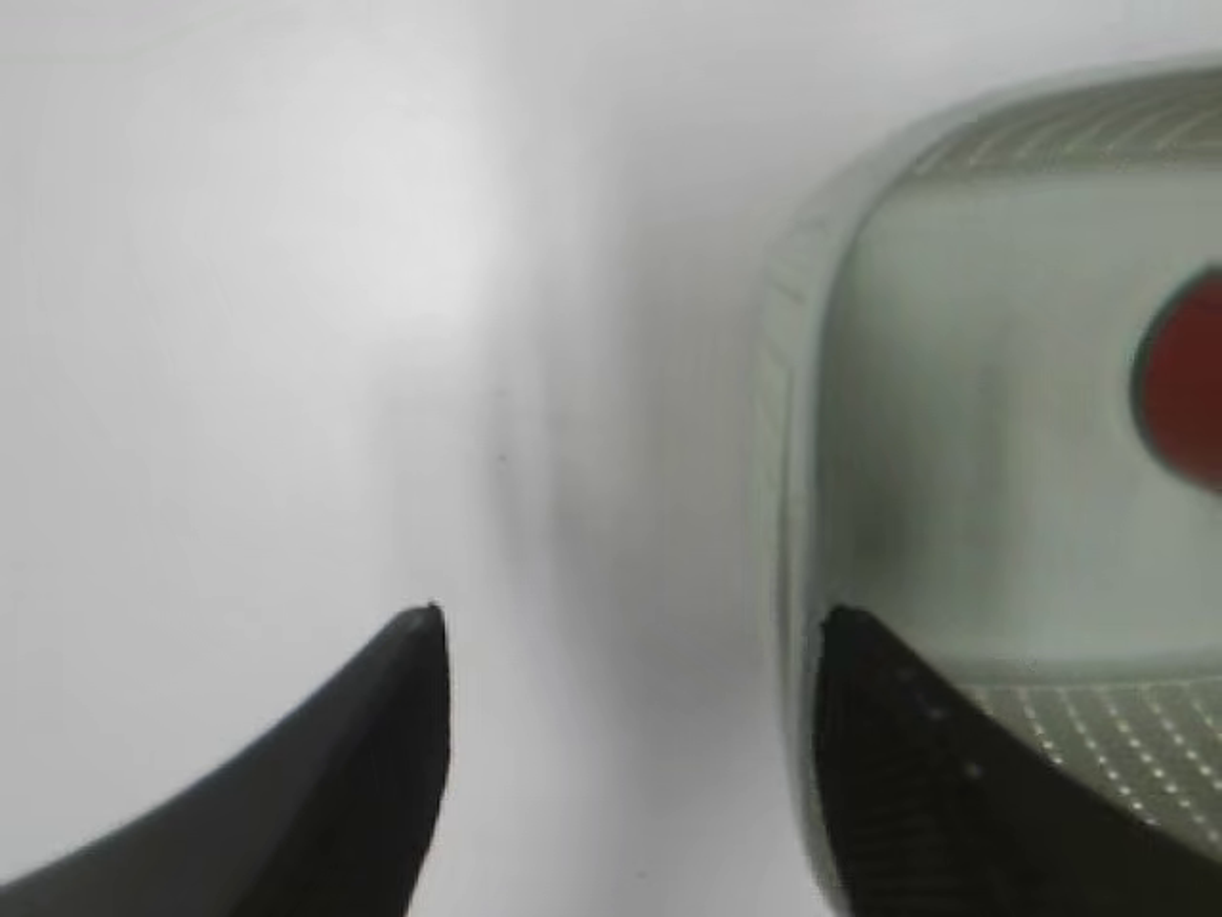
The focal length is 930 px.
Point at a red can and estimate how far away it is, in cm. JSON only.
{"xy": [1188, 384], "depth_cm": 22.1}
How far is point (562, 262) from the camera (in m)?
0.232
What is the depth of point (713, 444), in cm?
24.3
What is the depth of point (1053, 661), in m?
0.249
